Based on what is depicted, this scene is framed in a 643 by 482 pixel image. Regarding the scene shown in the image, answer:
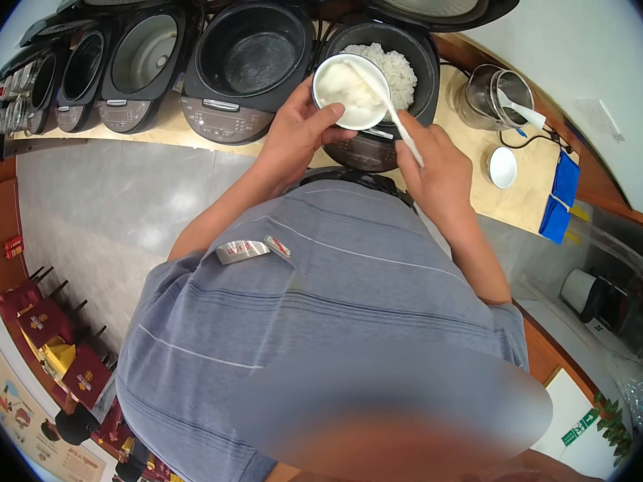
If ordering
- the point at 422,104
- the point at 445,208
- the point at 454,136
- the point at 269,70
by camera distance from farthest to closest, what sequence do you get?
1. the point at 454,136
2. the point at 269,70
3. the point at 422,104
4. the point at 445,208

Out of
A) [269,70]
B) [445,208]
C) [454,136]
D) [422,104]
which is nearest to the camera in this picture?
[445,208]

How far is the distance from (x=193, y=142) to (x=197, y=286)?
486 millimetres

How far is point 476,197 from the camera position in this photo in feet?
1.949

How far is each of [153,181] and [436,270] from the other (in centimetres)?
163.7

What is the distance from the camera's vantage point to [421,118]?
38.3cm

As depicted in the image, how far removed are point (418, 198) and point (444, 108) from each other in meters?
0.404

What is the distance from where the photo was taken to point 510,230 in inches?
51.28

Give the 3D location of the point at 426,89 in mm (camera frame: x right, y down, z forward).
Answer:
(199, -284, 371)

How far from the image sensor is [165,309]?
188 mm

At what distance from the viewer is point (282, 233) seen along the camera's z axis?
0.214 meters

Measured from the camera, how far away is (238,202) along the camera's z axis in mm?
308

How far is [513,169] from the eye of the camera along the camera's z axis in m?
0.519

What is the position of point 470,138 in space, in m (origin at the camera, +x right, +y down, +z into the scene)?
(0.402, -0.272, 0.534)

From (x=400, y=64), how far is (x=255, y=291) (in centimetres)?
49.4

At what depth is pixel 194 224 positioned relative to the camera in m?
0.334

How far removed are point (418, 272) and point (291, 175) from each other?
20.3 centimetres

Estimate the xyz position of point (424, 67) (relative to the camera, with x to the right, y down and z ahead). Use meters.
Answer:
(0.197, -0.327, 0.353)

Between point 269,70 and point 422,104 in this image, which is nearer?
point 422,104

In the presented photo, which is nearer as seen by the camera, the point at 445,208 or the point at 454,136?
the point at 445,208

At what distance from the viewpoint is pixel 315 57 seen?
0.358 meters

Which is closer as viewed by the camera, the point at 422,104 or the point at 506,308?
the point at 506,308

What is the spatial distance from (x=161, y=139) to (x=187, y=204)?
3.126ft
